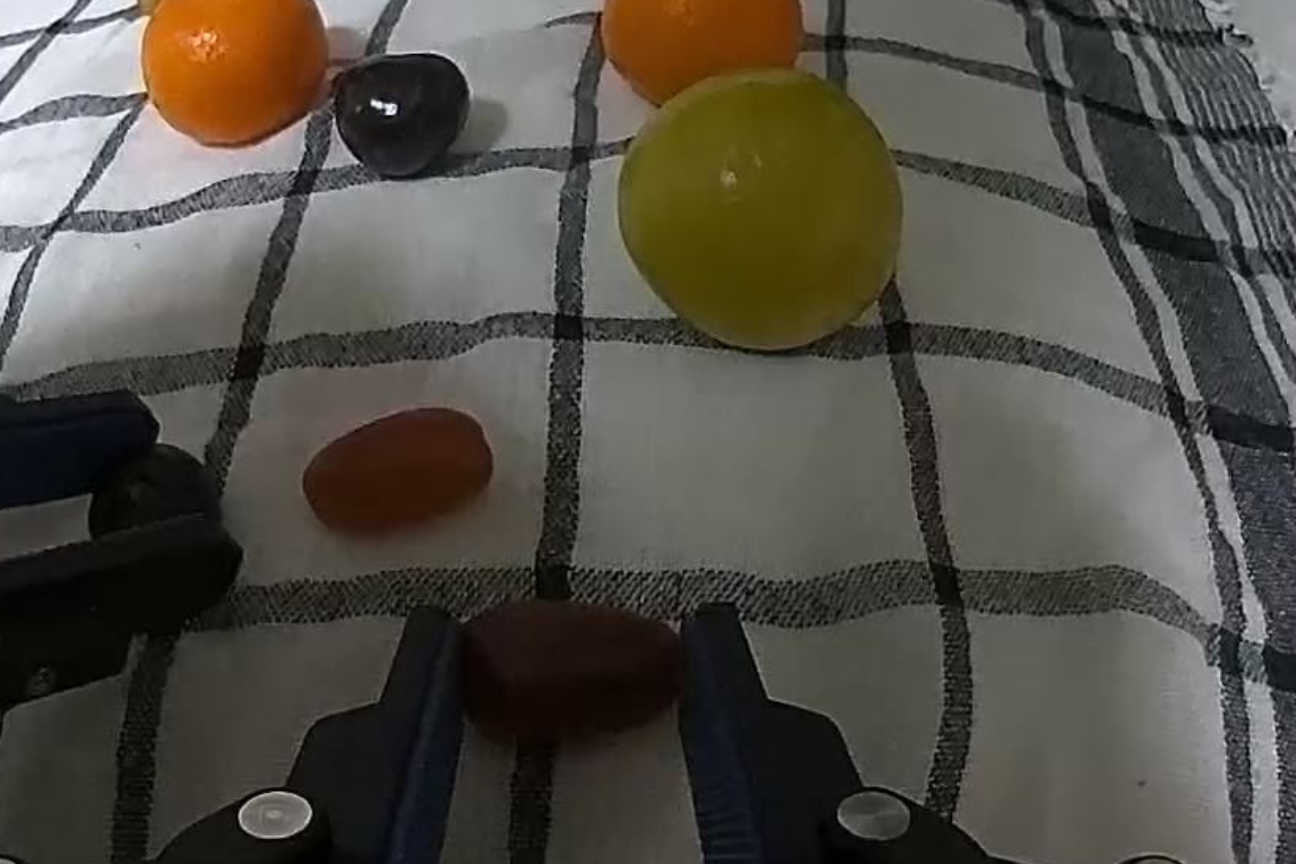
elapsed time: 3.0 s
The length of the reddish oblong fruit at (398, 469) is what?
Answer:
3.0 cm
What would you say the width of the reddish oblong fruit at (398, 469) is?
Answer:
1.8 cm
Say the depth of the reddish oblong fruit at (398, 469).
Answer:
14.7 cm
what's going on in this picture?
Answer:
a gripper is around a dark red oblong item on a checked cloth, with a second gripper at the left and several round, fruit-like things scattered about.
Can you tell me which is farther away, the orange at (702, 16) or the large green fruit at (757, 208)?
Answer:
the orange
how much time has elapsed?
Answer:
3.0 s have elapsed.
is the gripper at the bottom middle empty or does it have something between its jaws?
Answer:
it has something between its jaws.
